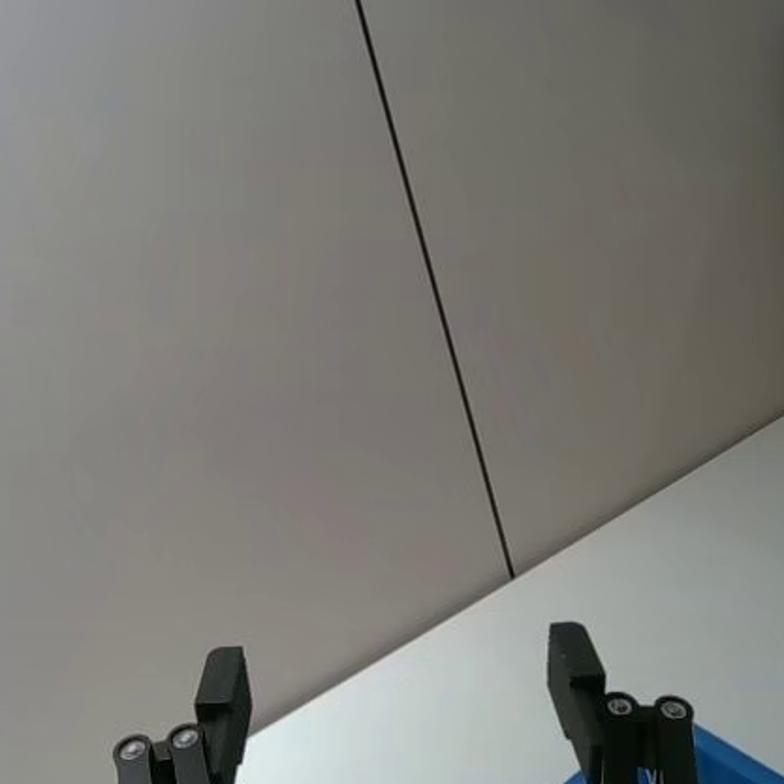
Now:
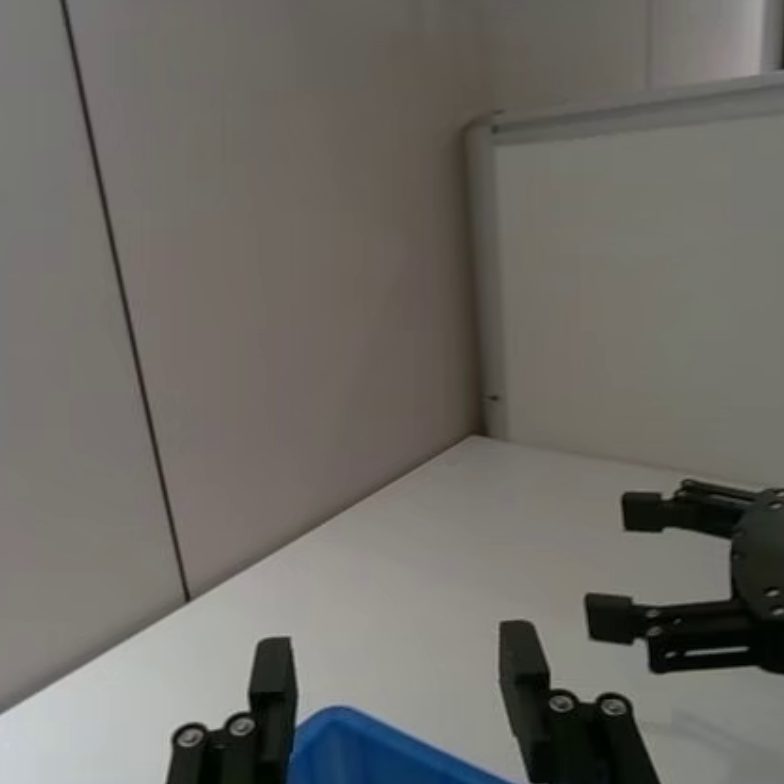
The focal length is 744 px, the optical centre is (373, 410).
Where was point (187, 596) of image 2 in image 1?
[511, 572]
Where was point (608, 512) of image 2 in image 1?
out of view
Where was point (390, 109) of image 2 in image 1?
[708, 23]
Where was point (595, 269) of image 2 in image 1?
out of view
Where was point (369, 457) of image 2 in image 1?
[703, 421]
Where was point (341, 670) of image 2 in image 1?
[679, 663]
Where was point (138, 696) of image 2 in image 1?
[471, 671]
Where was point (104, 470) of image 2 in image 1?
[427, 453]
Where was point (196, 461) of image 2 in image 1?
[514, 438]
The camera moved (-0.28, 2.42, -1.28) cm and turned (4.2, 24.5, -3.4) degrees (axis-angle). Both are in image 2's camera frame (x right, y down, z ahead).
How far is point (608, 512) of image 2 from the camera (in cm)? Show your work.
In image 1: out of view, so can't triangulate
Depth by eye ≈ 68.0 cm
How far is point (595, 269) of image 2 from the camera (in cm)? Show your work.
In image 1: out of view, so can't triangulate
Depth by eye ≈ 74.7 cm
